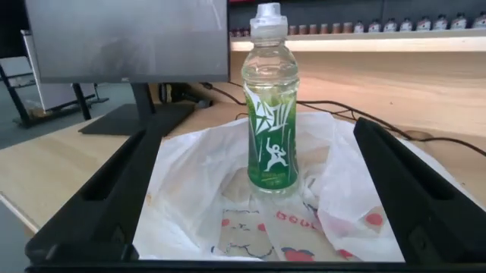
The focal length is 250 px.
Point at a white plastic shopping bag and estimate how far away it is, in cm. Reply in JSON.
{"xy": [206, 222], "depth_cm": 29.1}
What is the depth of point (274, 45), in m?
0.246
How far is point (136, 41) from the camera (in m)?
0.541
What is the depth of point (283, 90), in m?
0.253
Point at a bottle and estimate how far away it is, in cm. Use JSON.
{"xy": [269, 69], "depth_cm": 24.7}
